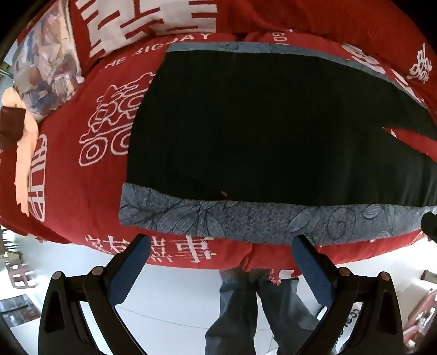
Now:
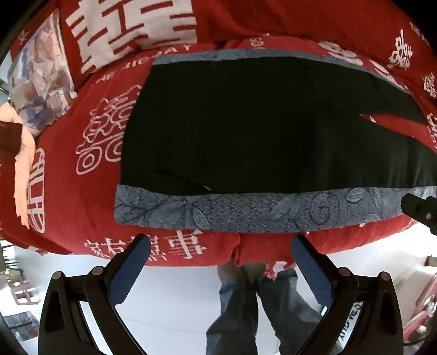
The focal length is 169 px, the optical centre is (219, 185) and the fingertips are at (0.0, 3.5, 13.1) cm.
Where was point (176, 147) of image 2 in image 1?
[191, 146]
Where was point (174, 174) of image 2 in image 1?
[187, 175]
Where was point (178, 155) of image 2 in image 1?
[193, 155]
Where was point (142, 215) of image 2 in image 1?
[150, 218]
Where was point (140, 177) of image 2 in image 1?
[149, 175]
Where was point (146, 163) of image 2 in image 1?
[156, 161]
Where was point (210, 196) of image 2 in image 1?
[227, 202]
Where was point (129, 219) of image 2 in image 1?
[136, 221]
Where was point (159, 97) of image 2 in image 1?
[173, 87]
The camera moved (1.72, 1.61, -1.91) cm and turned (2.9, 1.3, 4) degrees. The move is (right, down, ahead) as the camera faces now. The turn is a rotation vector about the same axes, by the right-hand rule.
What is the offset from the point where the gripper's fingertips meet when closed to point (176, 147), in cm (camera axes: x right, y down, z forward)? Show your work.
Same point in image 1: (191, 146)
Lens distortion: small
Without the rotation = (191, 146) rotated by (-2.9, -1.3, -4) degrees = (185, 157)
Parallax in y = 157 − 147 = 10 px
Pixels from centre = 157 − 185 = -28 px
Depth = (focal length × move down − pixels from centre × move ahead) / parallax = (169 × 1.61 − (-28) × (-1.91)) / 10 = (272.09 − 53.48) / 10 = 218.61 / 10 = 21.9 cm
Right of the camera ≈ -5.8 cm
Down from the camera ≈ -5.1 cm
From the fingertips = (right, down, depth) − fingertips = (-5.8, -5.1, 21.9) − (0.0, 3.5, 13.1) = (-5.8, -8.6, 8.8) cm
Would closing now pinch that exact spot? no
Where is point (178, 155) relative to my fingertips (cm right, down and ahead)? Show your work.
Same point in image 1: (193, 155)
Lens distortion: small
Without the rotation = (193, 155) rotated by (-2.9, -1.3, -4) degrees = (188, 166)
Parallax in y = 166 − 155 = 11 px
Pixels from centre = 166 − 185 = -19 px
Depth = (focal length × move down − pixels from centre × move ahead) / parallax = (169 × 1.61 − (-19) × (-1.91)) / 11 = (272.09 − 36.29) / 11 = 235.8 / 11 = 21.4 cm
Right of the camera ≈ -5.4 cm
Down from the camera ≈ -4.0 cm
From the fingertips = (right, down, depth) − fingertips = (-5.4, -4.0, 21.4) − (0.0, 3.5, 13.1) = (-5.4, -7.5, 8.3) cm
Would closing now pinch that exact spot? no
